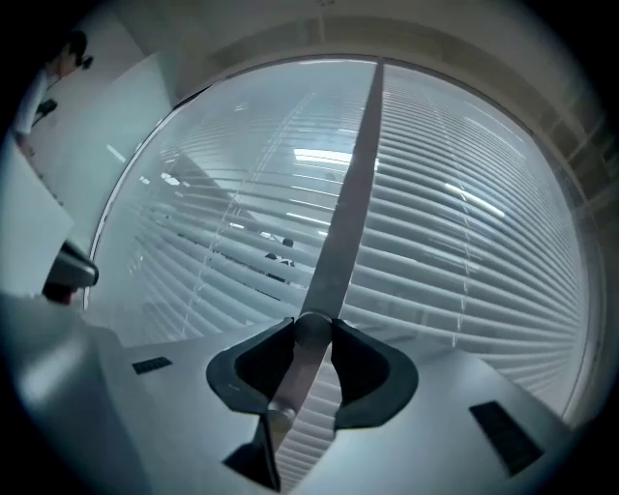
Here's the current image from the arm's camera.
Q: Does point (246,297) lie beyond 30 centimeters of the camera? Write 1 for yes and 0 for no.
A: 0
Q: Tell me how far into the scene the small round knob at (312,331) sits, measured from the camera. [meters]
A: 0.11 meters
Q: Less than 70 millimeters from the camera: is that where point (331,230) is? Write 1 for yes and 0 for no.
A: 0
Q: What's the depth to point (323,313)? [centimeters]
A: 12 centimeters
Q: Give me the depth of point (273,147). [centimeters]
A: 22 centimeters
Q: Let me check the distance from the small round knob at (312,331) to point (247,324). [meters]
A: 0.08 meters
